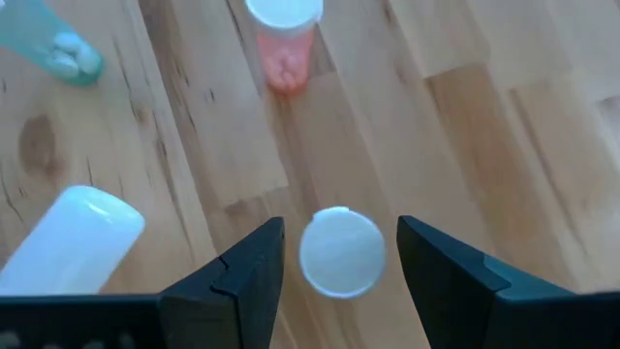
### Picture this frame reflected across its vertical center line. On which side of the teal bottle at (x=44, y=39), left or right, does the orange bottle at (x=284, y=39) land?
left

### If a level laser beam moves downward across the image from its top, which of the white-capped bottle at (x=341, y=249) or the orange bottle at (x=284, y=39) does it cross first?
the orange bottle

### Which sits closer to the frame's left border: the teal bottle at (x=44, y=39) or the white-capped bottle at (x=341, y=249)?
the teal bottle

